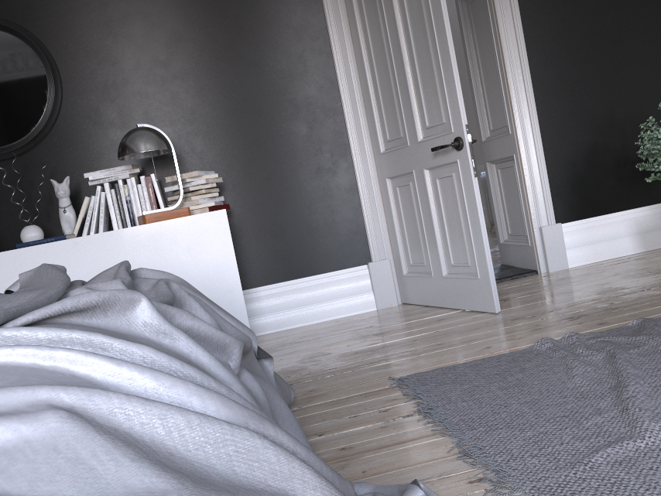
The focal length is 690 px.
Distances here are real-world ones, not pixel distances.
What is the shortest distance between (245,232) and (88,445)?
12.6 feet

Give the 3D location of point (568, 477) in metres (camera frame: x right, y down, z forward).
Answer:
(0.60, 0.58, 1.74)

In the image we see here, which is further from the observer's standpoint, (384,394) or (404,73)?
(404,73)

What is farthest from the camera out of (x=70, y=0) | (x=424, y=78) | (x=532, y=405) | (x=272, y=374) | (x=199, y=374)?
(x=70, y=0)

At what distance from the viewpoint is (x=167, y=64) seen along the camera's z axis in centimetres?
458

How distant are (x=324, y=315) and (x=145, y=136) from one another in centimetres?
172

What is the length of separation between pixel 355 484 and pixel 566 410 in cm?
78

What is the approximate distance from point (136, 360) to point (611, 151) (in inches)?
184

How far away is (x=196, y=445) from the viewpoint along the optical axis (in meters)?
0.99

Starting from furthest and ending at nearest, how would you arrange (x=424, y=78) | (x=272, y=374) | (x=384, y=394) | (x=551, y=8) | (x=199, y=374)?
(x=551, y=8) > (x=424, y=78) > (x=384, y=394) > (x=272, y=374) > (x=199, y=374)

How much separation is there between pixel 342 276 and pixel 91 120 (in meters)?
1.98

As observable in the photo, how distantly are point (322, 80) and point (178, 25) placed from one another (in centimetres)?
103

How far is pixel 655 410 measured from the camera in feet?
6.74

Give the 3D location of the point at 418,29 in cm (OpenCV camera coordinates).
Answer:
(52, -129, 408)

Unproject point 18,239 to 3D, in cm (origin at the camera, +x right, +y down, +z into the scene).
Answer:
(-205, -6, 446)

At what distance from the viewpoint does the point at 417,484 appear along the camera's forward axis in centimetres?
175

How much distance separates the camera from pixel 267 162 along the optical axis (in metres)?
4.71

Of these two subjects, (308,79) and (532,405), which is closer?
(532,405)

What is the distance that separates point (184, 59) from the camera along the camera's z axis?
4.60 m

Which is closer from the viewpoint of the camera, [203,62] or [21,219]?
[21,219]

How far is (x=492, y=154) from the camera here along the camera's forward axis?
548 centimetres

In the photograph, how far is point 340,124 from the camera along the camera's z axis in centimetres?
478

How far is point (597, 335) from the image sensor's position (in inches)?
119
